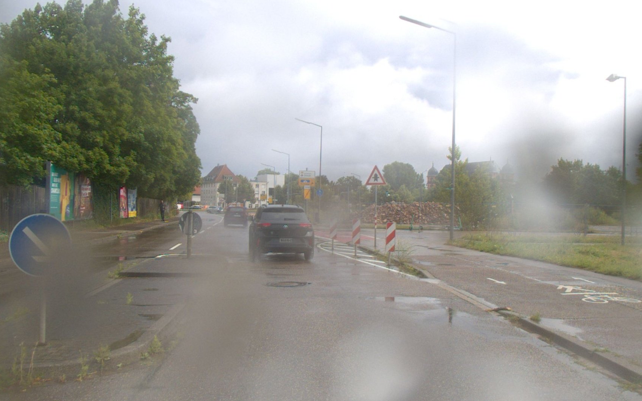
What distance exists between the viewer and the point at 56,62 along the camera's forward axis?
2894cm

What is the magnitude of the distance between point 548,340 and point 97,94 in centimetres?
2784

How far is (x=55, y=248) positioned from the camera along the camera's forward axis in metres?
5.99

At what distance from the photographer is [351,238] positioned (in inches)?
761

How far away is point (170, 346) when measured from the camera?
257 inches

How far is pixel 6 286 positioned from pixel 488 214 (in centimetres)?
4401

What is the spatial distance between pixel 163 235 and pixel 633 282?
9.45 m

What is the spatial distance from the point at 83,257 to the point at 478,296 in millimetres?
6583

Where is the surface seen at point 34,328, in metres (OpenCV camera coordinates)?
(-2.84, 1.20, 6.06)

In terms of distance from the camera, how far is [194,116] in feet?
221

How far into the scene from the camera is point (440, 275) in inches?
530

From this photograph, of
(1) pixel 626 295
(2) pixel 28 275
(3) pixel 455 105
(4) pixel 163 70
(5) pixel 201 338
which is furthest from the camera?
(4) pixel 163 70

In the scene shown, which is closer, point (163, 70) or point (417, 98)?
point (417, 98)

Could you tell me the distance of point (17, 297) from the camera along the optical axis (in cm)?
600

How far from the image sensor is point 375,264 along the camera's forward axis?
1635cm

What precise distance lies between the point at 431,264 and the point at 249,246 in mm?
4886

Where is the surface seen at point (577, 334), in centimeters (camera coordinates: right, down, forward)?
(294, 147, 689)

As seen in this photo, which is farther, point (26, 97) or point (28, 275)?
point (26, 97)

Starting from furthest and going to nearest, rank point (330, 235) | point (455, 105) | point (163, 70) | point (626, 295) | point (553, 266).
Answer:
point (163, 70), point (455, 105), point (330, 235), point (553, 266), point (626, 295)

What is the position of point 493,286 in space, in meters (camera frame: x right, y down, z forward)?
(3.27, 1.55, 11.43)

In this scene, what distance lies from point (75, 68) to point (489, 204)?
31.3 meters

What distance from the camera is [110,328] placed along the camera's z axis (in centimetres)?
606
